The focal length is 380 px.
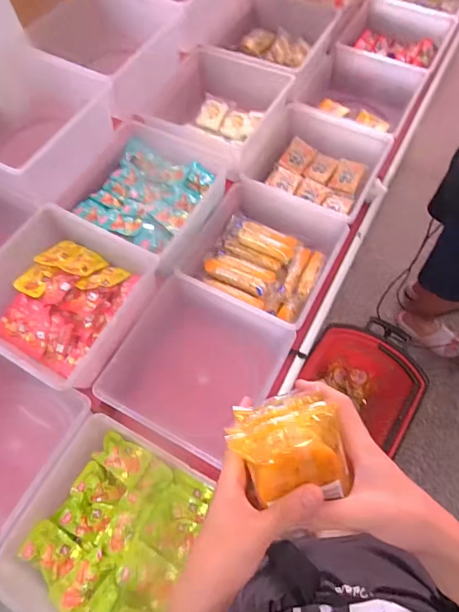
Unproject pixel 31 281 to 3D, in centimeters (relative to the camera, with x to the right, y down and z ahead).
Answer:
(-41.5, -5.1, 79.8)

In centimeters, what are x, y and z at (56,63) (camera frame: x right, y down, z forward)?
(-41.4, -58.0, 90.8)

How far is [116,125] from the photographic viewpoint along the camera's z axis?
889 millimetres

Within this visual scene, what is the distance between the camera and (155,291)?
784 millimetres

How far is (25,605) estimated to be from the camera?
0.586 metres

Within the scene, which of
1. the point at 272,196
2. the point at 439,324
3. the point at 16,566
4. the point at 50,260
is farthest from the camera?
the point at 439,324

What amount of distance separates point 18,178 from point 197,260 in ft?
1.266

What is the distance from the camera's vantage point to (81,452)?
698 mm

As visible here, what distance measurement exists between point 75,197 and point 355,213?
0.643 m

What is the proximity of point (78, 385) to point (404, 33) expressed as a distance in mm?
1388

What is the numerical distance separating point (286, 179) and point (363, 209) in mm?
240

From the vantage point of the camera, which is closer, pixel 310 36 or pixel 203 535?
pixel 203 535

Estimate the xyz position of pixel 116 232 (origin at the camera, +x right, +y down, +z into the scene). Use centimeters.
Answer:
(-24.9, -16.2, 83.7)

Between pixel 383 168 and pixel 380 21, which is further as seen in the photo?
pixel 380 21

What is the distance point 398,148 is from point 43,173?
943mm

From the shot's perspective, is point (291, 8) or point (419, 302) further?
point (419, 302)

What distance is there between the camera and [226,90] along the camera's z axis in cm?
109.4

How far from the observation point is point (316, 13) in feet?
3.475

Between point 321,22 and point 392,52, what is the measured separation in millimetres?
303

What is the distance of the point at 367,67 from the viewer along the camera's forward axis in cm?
113.9

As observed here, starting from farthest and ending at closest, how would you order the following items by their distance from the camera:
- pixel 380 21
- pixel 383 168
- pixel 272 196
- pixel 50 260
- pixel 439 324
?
pixel 439 324 > pixel 380 21 > pixel 383 168 > pixel 272 196 > pixel 50 260

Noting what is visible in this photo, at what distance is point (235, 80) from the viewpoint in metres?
1.069

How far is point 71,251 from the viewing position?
0.836m
